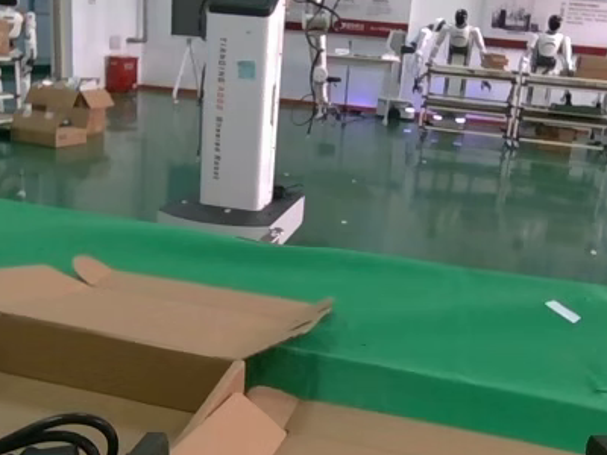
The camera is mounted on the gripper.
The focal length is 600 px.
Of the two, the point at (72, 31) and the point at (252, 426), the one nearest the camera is the point at (252, 426).
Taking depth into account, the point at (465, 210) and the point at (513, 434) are 3.49 meters apart.
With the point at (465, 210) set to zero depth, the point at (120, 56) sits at 3.05 meters.
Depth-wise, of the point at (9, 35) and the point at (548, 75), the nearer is the point at (9, 35).
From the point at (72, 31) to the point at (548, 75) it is 4.92 meters.
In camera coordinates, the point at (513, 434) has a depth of 0.47 meters.
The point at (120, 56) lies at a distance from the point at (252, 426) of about 7.12 meters.
